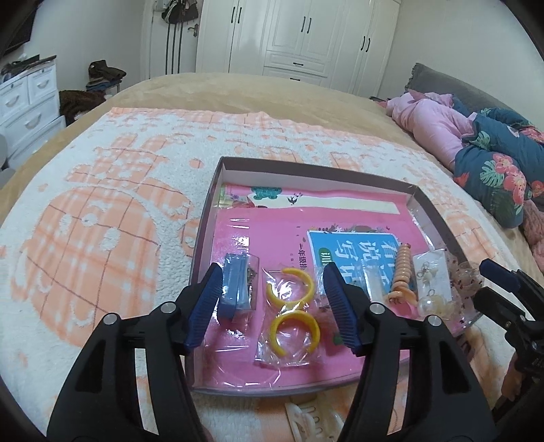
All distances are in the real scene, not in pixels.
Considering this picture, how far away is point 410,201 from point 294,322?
277mm

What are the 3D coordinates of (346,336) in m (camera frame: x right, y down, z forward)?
(0.031, 0.049, 0.071)

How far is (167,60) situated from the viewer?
2.056 metres

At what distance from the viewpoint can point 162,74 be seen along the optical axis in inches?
86.34

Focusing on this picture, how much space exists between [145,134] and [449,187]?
74.3 cm

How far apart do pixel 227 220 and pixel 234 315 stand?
104mm

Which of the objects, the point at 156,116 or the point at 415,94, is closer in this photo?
the point at 156,116

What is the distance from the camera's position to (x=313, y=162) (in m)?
0.334

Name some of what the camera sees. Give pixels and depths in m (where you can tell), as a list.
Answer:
- blue box [235,289]: 0.128 m
- earring bag [430,272]: 0.160 m
- shallow brown tray [217,190]
- orange spiral clip [401,275]: 0.174 m

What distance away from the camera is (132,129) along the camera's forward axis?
0.338 metres

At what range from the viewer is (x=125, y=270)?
0.476 ft

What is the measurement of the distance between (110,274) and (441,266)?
0.317 m

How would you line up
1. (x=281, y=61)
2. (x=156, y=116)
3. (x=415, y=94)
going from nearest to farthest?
(x=156, y=116) < (x=415, y=94) < (x=281, y=61)

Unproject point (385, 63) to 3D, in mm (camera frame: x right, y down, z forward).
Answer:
(1511, -2033, 1911)

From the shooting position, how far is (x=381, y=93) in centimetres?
219.3

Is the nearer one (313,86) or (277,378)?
(277,378)

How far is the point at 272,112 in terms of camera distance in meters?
0.519

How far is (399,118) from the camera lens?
34.48 inches
